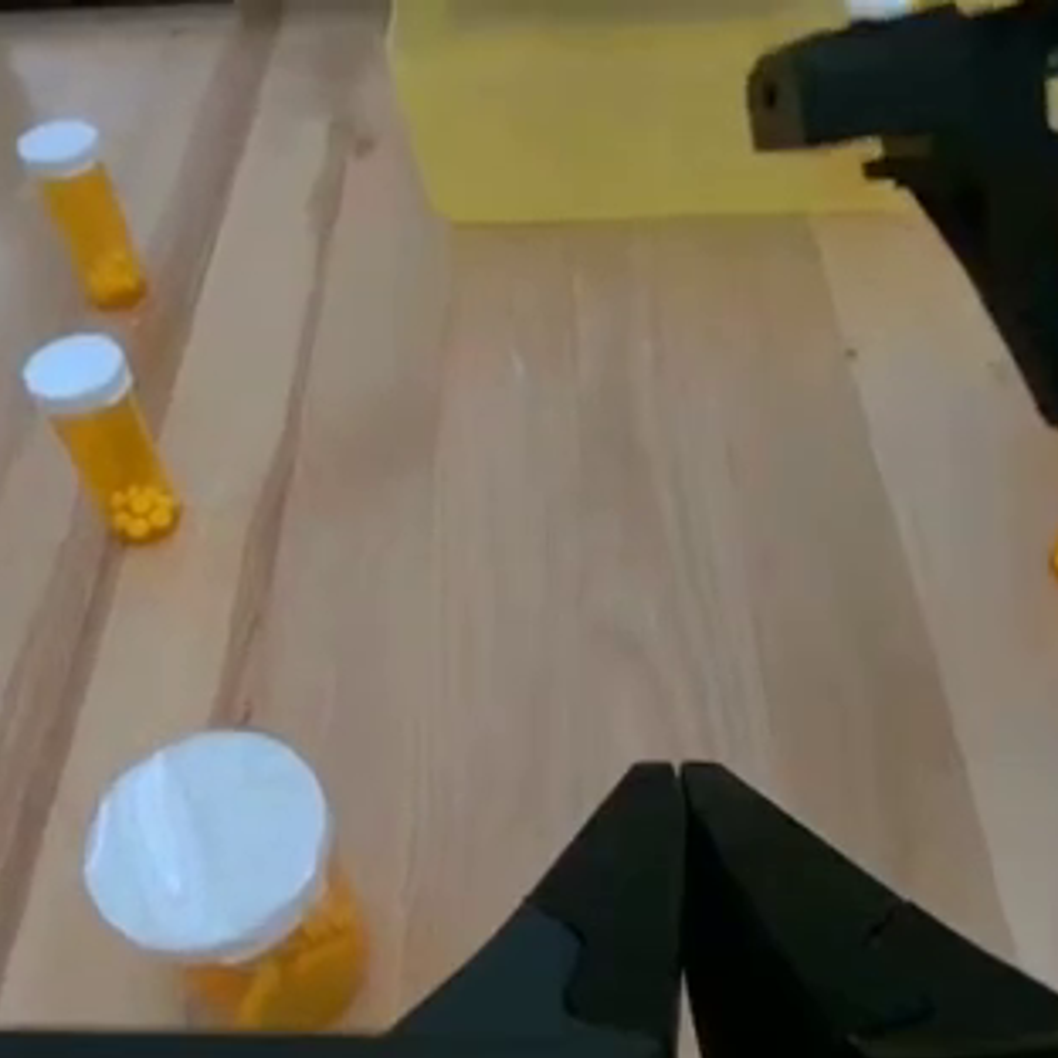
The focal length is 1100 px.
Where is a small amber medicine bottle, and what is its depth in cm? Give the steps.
Position in the image: (59, 150)
Edges: (52, 124), (112, 307)
Size in the image = √((112 - 52)² + (307 - 124)²) = 193 px
True size ≈ 6.5 cm
Distance = focal length · true size / size in the image = 1100 · 6.5 / 193 = 37.0 cm
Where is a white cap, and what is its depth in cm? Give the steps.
Position in the image: (208, 846)
Edges: (89, 846), (327, 846)
Size in the image = 327 - 89 = 238 px
True size ≈ 4.4 cm
Distance = focal length · true size / size in the image = 1100 · 4.4 / 238 = 20.3 cm
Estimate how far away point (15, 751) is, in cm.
29.2
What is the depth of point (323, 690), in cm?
30.0
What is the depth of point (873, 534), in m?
0.328
